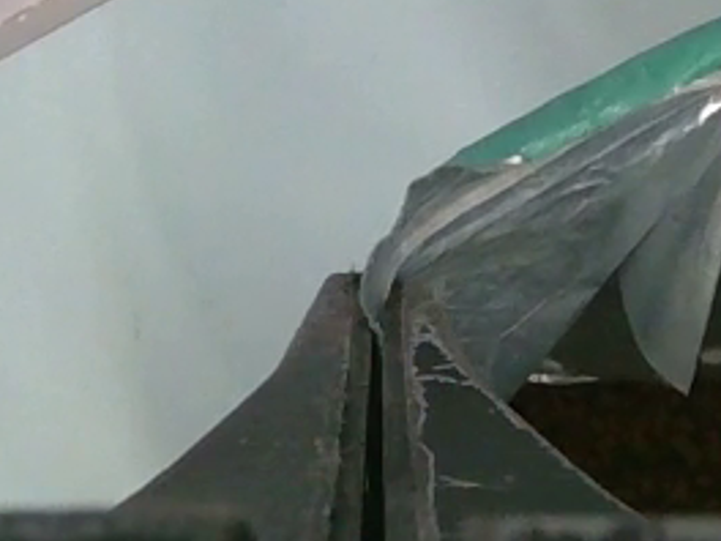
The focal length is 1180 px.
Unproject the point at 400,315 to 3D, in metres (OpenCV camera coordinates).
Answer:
(0.004, 0.005, 0.127)

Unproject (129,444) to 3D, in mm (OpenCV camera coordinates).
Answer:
(-107, 79, 559)

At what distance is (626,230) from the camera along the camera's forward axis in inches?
5.81

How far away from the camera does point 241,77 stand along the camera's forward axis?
566 mm

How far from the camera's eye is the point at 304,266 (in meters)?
0.536

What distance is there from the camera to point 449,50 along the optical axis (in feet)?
1.715

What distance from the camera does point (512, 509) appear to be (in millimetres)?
80

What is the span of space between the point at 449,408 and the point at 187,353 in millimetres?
463

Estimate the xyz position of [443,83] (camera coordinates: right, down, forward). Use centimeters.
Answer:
(3.8, -8.4, 52.2)

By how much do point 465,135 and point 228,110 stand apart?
123 mm

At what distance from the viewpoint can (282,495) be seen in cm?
8.2

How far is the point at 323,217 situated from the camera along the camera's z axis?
1.756 ft

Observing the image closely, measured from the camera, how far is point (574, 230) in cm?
14.3

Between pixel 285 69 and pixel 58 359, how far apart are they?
0.179 metres

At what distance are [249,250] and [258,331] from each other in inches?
1.51

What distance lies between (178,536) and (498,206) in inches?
4.10

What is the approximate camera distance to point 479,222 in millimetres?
136
